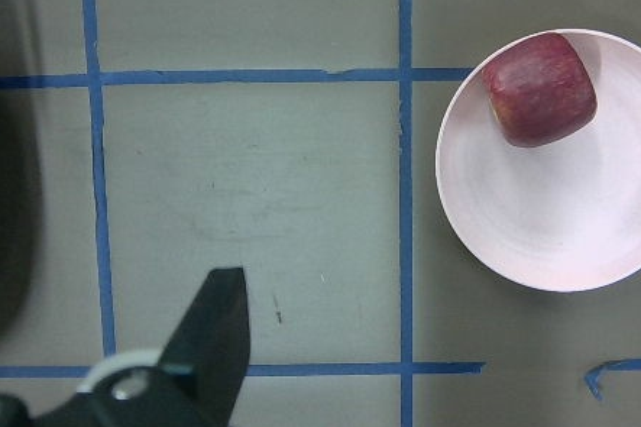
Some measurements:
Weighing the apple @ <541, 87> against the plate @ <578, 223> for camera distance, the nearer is the apple.
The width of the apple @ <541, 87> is 6.8 centimeters.
